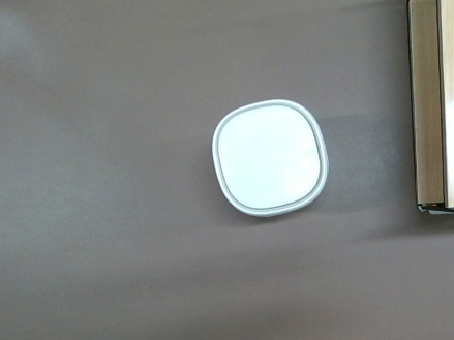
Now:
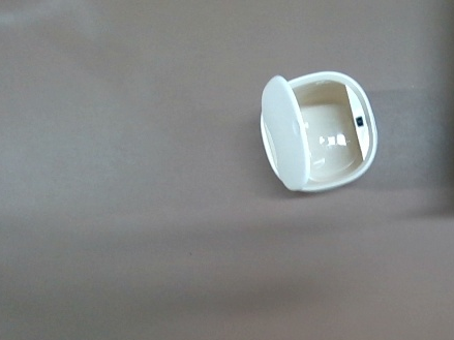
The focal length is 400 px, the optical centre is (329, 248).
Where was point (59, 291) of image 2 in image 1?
[11, 337]
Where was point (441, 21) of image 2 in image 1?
[386, 48]
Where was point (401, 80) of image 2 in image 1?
[353, 105]
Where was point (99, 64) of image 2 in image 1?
[49, 102]
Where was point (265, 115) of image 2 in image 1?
[218, 144]
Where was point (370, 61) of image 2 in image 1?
[321, 89]
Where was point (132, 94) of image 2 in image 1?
[85, 130]
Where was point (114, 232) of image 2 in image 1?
[69, 270]
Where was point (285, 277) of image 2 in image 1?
[250, 306]
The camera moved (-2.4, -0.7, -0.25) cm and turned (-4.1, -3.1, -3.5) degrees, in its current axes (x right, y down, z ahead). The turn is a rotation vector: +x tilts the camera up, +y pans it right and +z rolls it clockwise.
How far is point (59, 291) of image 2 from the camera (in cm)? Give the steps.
Match in image 1: (11, 337)
Lens distortion: too large to triangulate
Depth ≈ 66.6 cm
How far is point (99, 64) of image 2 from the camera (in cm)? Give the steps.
Match in image 1: (49, 102)
Lens distortion: small
Corrected for the turn = (49, 102) rotated by (4.1, 3.1, 3.5) degrees = (82, 58)
Shift in x = 82 − 99 = -17 px
Pixels from centre = 82 − 329 = -247 px
Depth = (focal length × move right − pixels from centre × move ahead) / shift = (400 × (-2.4) − (-247) × (-0.25)) / (-17) = (-960 − 61.75) / (-17) = -1021.75 / (-17) = 60.1 cm
